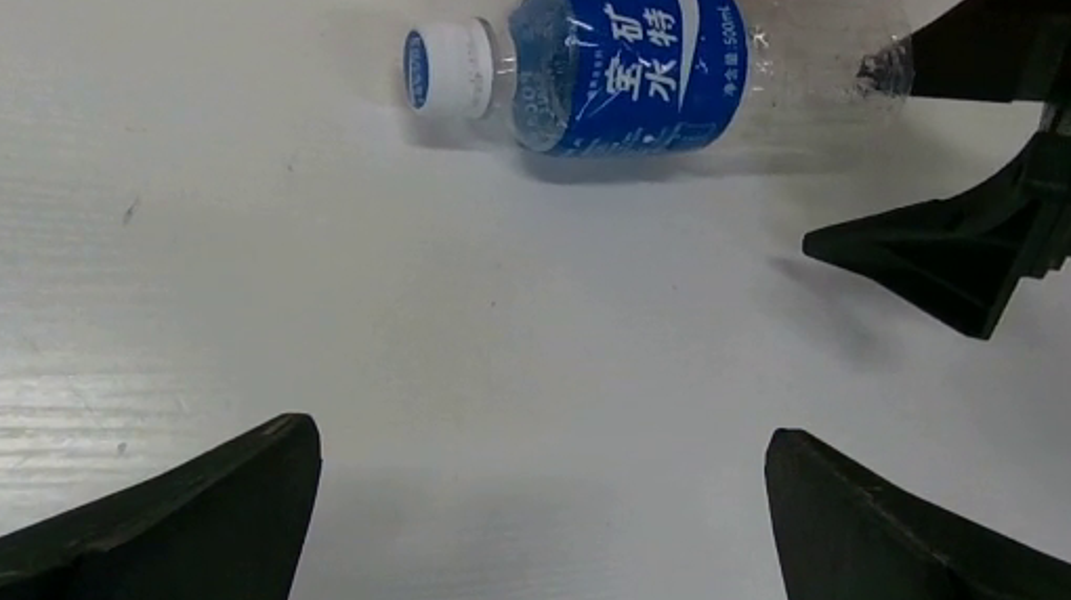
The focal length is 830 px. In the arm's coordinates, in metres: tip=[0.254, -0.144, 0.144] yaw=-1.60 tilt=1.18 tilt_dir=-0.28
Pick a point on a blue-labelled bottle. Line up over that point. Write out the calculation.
Blue-labelled bottle: pixel (628, 59)
Spot straight below the gripper: (342, 481)
Offset right in the image ≈ 0.063 m
Offset up in the image ≈ 0.130 m
Image right, in the arm's axes = (cos(yaw), sin(yaw)) = (cos(-1.60), sin(-1.60)) = (-0.029, -1.000)
Image up, in the arm's axes = (-sin(yaw), cos(yaw)) = (1.000, -0.029)
Move = offset right × image right + offset up × image up = 0.063 × (-0.029, -1.000) + 0.130 × (1.000, -0.029) = (0.128, -0.067) m
New position = tip + move = (0.254, -0.144) + (0.128, -0.067) = (0.382, -0.211) m
Length of the move = √(0.128² + (-0.067)²) = 0.144 m
Lined up already (within 0.02 m)? 0.144 ≥ 0.02, so no
